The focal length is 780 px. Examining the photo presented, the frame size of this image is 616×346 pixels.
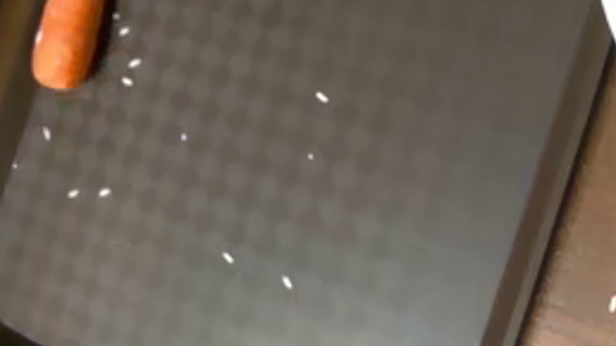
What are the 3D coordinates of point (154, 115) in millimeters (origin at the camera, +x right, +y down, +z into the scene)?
(-78, -30, 402)

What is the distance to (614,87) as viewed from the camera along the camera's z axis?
31.5 centimetres

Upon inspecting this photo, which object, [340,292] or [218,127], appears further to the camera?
[218,127]

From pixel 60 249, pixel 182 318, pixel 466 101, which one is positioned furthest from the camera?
pixel 60 249

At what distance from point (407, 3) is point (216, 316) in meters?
0.17

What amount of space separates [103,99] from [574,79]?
0.24m

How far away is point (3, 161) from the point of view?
438 mm

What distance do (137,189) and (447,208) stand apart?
162 millimetres

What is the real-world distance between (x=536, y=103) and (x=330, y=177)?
9.9 centimetres

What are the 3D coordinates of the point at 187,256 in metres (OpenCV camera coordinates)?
(-0.059, 0.040, 0.388)

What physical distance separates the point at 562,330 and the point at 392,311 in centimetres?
7.3

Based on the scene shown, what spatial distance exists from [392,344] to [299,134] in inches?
4.15

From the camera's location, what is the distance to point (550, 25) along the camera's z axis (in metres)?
0.33

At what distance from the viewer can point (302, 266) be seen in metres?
0.36

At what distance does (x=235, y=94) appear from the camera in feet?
1.26

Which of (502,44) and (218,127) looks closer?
(502,44)

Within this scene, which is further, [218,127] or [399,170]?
[218,127]

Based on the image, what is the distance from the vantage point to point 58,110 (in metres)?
0.43

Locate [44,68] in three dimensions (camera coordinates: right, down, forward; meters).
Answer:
(-0.134, -0.054, 0.402)

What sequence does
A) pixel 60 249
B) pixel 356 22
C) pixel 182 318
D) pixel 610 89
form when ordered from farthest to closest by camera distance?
pixel 60 249 > pixel 182 318 > pixel 356 22 > pixel 610 89

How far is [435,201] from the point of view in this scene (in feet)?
1.12

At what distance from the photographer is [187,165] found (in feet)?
1.29

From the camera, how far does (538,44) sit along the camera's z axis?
0.33 m
